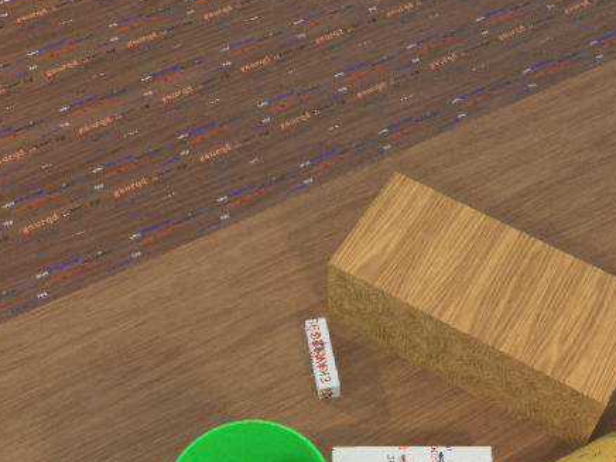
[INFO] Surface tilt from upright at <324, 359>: 90 degrees
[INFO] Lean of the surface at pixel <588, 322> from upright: 90 degrees
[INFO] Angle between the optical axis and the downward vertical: 36 degrees
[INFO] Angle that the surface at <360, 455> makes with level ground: 0 degrees
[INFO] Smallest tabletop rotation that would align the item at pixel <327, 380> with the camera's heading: 9 degrees
